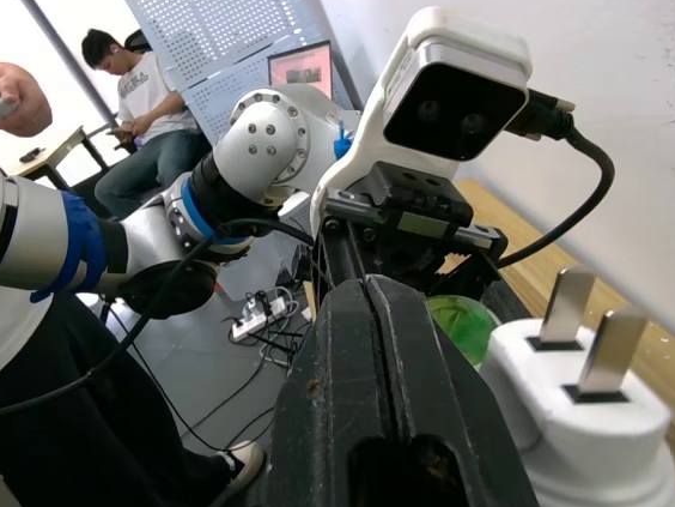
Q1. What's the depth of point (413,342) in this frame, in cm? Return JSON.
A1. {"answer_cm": 7.1}

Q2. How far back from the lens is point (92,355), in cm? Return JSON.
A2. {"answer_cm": 77.7}

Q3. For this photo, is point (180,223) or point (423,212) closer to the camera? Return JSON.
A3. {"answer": "point (423,212)"}

